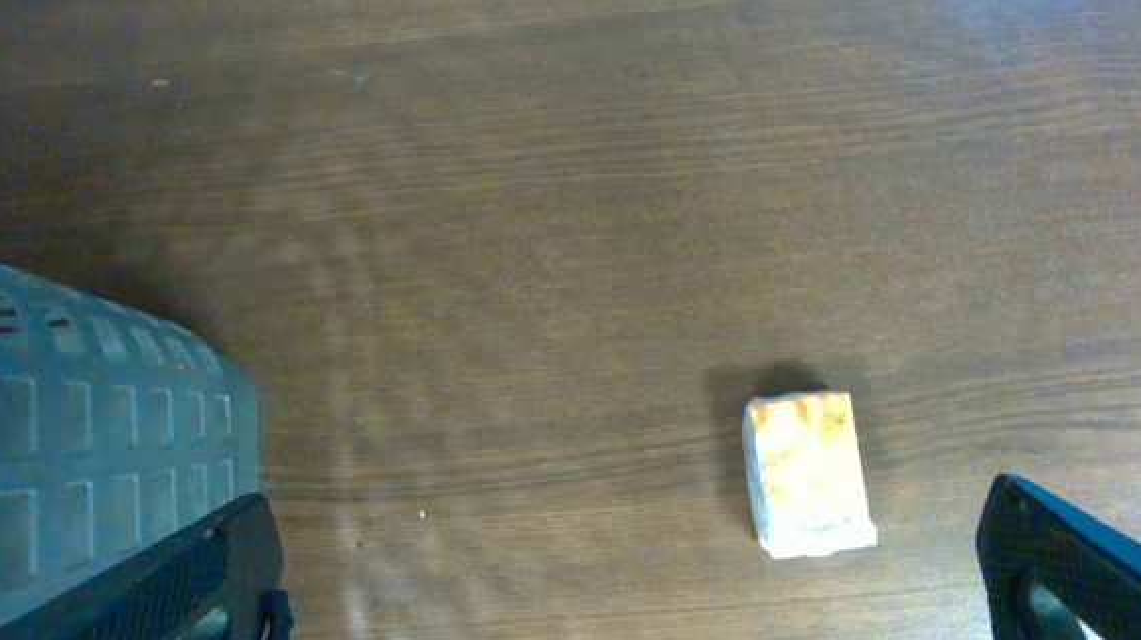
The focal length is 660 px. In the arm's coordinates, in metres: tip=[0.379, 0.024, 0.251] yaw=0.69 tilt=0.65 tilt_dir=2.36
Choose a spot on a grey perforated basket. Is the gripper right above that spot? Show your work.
Grey perforated basket: pixel (110, 410)
Going straight down, the gripper lands at: (648, 453)
Error right in the picture ≈ -0.195 m
Error up in the picture ≈ 0.020 m
Picture right, in the arm's axes = (cos(yaw), sin(yaw)) = (cos(0.69), sin(0.69)) = (0.771, 0.637)
Picture up, in the arm's axes = (-sin(yaw), cos(yaw)) = (-0.637, 0.771)
Move = error right × picture right + error up × picture up = -0.195 × (0.771, 0.637) + 0.020 × (-0.637, 0.771) = (-0.163, -0.109) m
Target = tip + move = (0.379, 0.024) + (-0.163, -0.109) = (0.216, -0.085) m
Length of the move = √((-0.163)² + (-0.109)²) = 0.196 m
Lined up (within 0.02 m)? 0.196 ≥ 0.02, so no
